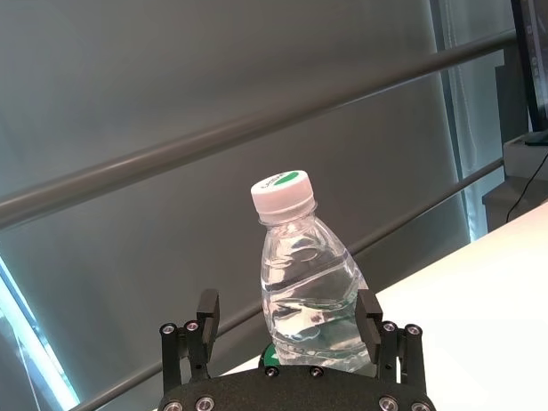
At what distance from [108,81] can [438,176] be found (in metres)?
1.10

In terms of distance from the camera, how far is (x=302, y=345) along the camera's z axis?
0.567 ft

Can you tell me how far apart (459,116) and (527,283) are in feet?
3.50

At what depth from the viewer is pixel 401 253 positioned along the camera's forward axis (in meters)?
1.25

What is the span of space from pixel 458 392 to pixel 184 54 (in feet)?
2.61

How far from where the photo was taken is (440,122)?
4.052 ft

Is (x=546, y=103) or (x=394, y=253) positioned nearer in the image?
(x=546, y=103)

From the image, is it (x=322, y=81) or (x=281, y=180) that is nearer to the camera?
(x=281, y=180)

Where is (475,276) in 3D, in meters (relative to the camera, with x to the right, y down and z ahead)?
(0.240, 0.084, 0.416)

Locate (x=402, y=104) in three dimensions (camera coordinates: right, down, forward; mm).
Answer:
(420, -330, 1138)

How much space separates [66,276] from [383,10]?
1.12m

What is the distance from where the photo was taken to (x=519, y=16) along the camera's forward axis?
2.275ft

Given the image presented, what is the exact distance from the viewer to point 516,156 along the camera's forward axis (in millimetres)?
1044

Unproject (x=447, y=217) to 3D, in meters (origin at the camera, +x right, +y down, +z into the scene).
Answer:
(0.673, 0.046, 1.350)

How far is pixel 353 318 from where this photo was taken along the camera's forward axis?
0.562 feet

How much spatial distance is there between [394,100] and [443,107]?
242 millimetres

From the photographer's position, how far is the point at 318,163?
1.01 m

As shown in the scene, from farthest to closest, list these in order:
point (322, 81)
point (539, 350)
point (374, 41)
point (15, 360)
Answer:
point (374, 41), point (322, 81), point (15, 360), point (539, 350)

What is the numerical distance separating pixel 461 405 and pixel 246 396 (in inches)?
10.03

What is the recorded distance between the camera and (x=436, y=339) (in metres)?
0.34

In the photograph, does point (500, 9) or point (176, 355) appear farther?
point (500, 9)

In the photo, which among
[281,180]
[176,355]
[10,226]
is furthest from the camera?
[10,226]

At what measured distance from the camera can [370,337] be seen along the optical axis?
0.14 meters
